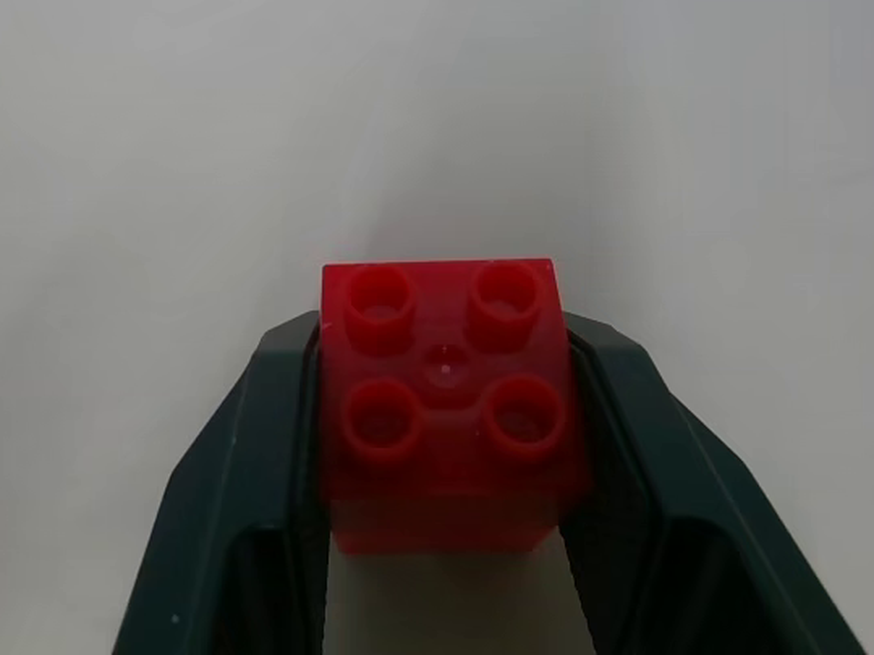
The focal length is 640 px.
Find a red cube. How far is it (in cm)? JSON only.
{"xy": [450, 421], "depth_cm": 7.2}
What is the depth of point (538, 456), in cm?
6.7
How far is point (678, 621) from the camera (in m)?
0.061
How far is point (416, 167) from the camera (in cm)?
13.0
